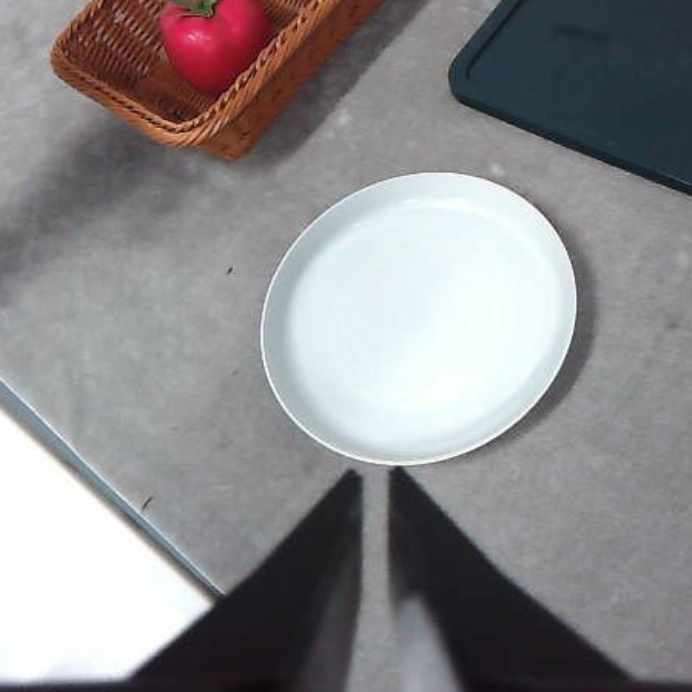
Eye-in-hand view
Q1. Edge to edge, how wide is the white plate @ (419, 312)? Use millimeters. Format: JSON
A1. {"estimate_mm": 184}

